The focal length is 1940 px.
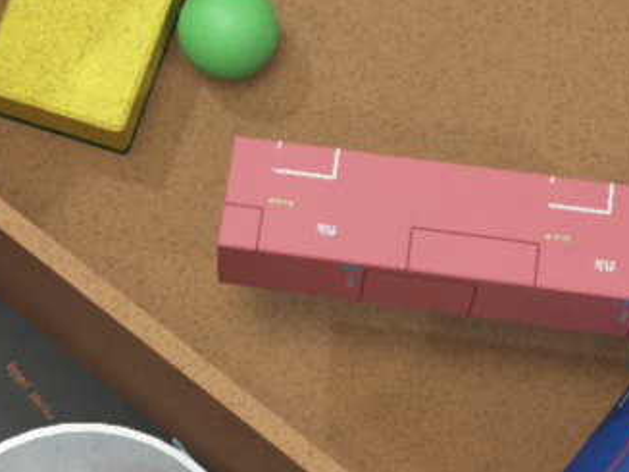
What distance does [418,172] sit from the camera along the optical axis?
2.366 feet

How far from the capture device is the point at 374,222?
2.339 feet

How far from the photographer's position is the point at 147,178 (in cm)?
83.2

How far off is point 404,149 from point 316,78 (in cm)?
5.0

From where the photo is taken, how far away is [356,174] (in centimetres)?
72.0

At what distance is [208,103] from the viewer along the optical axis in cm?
84.2

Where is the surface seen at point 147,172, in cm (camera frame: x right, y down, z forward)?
(-7.2, -2.7, 83.2)

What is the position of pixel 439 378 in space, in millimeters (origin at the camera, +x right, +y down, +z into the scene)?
(52, 59, 808)

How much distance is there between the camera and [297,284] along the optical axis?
0.733 metres

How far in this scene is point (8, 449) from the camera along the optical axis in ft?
2.524

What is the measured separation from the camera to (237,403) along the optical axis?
63.4 cm

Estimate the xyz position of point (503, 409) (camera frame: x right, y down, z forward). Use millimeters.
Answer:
(78, 72, 805)

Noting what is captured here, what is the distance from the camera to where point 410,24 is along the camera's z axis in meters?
0.853
